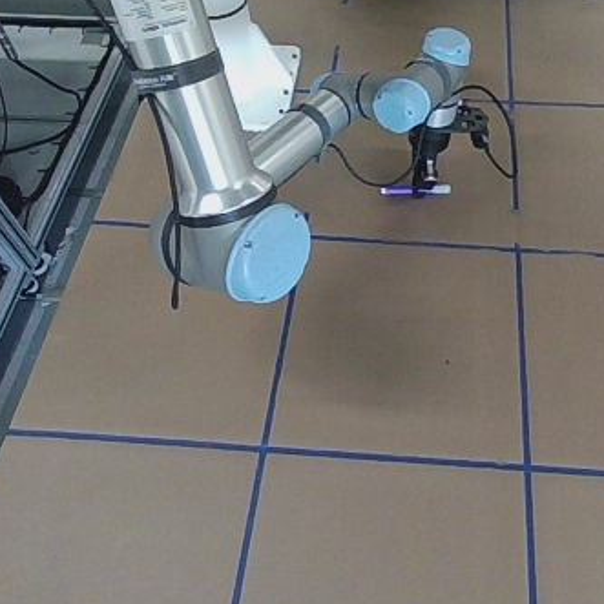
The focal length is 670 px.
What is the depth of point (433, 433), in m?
1.04
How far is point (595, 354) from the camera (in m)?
1.12
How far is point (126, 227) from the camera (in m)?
1.28
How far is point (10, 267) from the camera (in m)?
2.06
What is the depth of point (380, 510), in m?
0.97
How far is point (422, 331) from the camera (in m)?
1.14
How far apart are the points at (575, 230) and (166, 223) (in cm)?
76.5
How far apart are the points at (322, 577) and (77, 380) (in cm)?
50.6
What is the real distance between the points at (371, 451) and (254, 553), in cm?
21.6
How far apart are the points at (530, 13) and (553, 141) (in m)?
0.43
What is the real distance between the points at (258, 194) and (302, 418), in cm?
44.7
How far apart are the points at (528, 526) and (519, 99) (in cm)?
89.8
